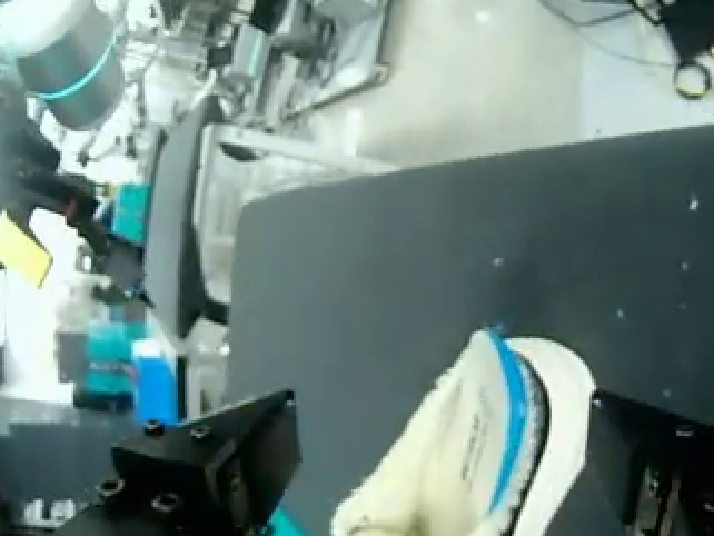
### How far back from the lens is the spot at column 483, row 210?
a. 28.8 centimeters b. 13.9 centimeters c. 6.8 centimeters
a. 28.8 centimeters

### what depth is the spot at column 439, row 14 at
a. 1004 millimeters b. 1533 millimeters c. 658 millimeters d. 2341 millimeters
b. 1533 millimeters

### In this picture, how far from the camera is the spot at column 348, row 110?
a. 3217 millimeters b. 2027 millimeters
b. 2027 millimeters

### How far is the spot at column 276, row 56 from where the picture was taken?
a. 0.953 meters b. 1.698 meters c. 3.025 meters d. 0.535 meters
c. 3.025 meters

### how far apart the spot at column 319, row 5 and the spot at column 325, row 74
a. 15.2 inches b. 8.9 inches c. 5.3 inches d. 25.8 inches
a. 15.2 inches

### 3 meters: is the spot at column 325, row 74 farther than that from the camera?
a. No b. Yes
a. No

